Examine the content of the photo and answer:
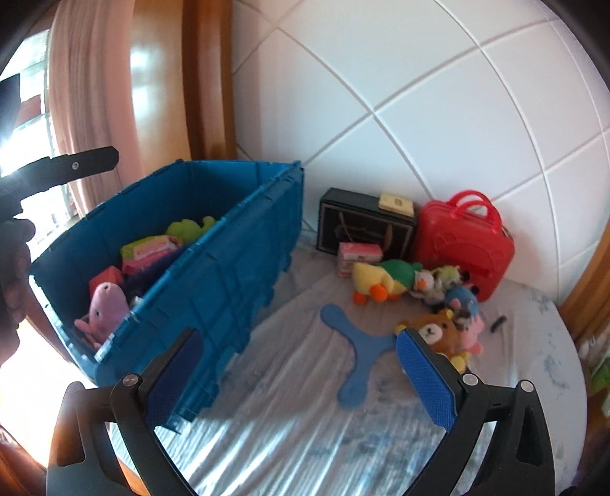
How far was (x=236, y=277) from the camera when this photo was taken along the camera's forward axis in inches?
12.68

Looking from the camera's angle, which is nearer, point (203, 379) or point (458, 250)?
point (203, 379)

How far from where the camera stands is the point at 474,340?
1.348 ft

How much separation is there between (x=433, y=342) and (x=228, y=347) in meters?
0.37

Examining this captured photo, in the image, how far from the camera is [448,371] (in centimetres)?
6.8

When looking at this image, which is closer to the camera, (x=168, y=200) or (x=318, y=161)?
(x=168, y=200)

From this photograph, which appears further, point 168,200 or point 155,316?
point 168,200

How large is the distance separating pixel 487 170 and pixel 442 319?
18.82 inches

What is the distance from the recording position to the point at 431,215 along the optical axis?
52.1cm

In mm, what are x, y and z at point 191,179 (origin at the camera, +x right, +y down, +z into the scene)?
(-341, -251, 645)

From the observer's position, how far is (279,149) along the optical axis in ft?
2.33

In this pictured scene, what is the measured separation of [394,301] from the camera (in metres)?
0.59

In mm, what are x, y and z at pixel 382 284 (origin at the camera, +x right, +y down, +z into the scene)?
(188, 56, 516)

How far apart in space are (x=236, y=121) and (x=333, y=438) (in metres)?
0.92

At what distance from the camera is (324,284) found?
636 mm

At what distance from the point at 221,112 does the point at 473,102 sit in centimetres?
73.7

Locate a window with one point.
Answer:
(27,107)

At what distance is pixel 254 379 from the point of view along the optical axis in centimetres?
42.6
